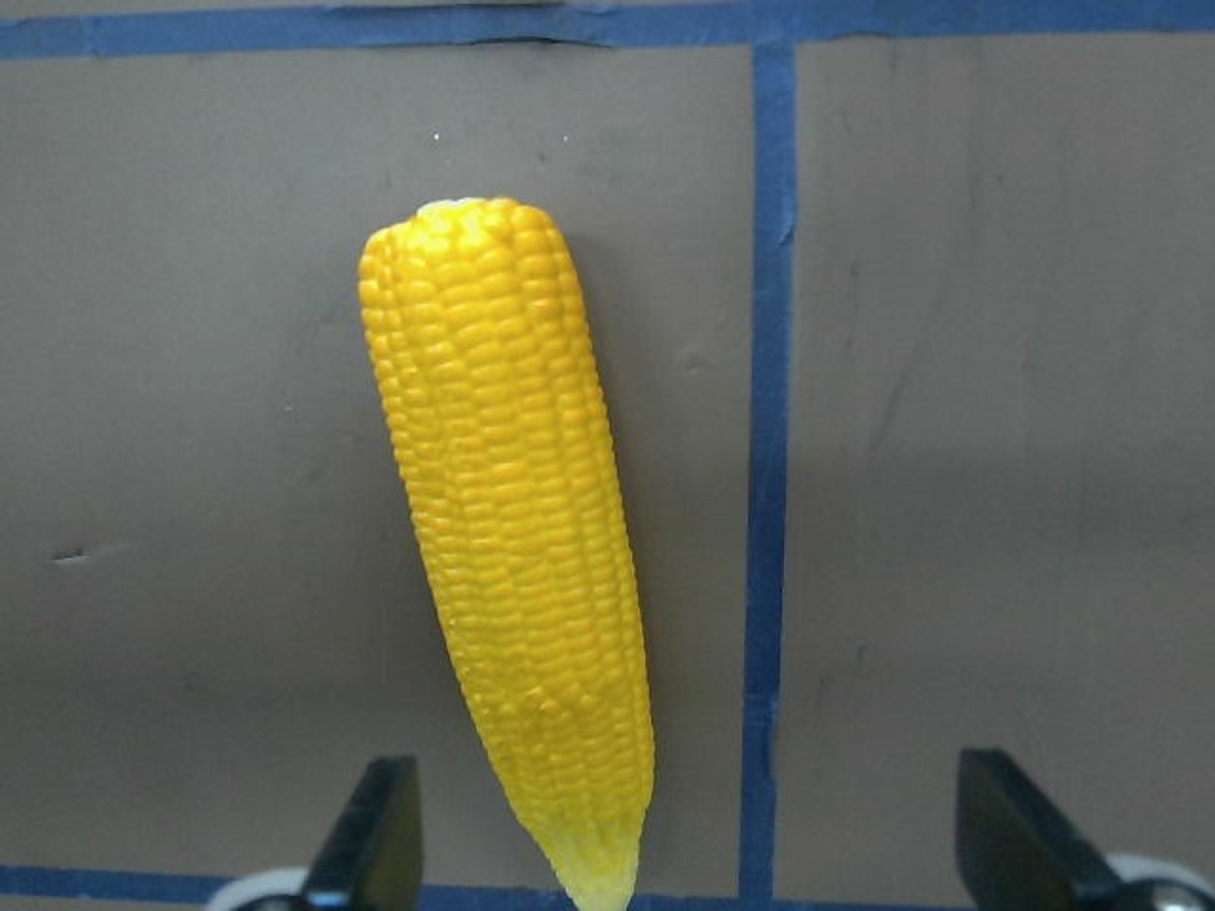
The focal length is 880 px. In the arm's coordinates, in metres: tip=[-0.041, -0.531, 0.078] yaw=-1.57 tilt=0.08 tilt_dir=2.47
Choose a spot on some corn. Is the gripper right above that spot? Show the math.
Corn: at (475, 317)
Going straight down, the gripper lands at: (672, 621)
Error right in the image ≈ -0.042 m
Error up in the image ≈ 0.083 m
Image right, in the arm's axes = (cos(yaw), sin(yaw)) = (cos(-1.57), sin(-1.57)) = (0.001, -1.000)
Image up, in the arm's axes = (-sin(yaw), cos(yaw)) = (1.000, 0.001)
Move = error right × image right + error up × image up = -0.042 × (0.001, -1.000) + 0.083 × (1.000, 0.001) = (0.083, 0.042) m
Goal = tip + move = (-0.041, -0.531) + (0.083, 0.042) = (0.042, -0.489) m
Distance to move = √(0.083² + 0.042²) = 0.093 m
Lined up (within 0.02 m)? 0.093 ≥ 0.02, so no
